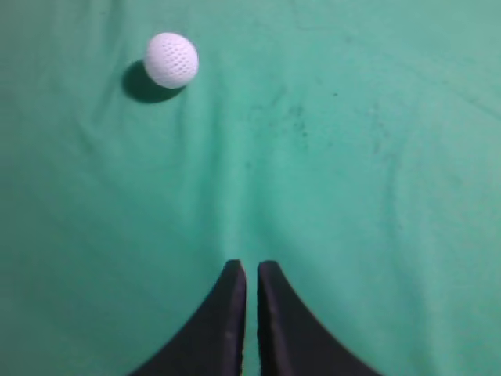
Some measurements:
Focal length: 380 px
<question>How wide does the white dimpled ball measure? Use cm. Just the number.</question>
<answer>3.8</answer>
